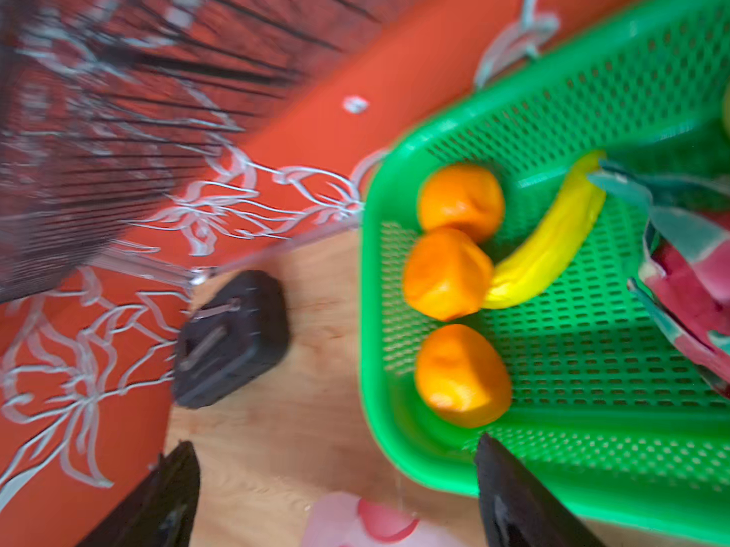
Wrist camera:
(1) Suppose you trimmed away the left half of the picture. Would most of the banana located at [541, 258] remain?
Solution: Yes
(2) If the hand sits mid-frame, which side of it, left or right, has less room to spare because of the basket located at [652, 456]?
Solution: Right
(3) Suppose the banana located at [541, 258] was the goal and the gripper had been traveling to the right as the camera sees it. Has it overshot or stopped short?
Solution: Stopped short
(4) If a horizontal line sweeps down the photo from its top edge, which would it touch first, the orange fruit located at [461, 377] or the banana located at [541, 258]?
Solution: The banana
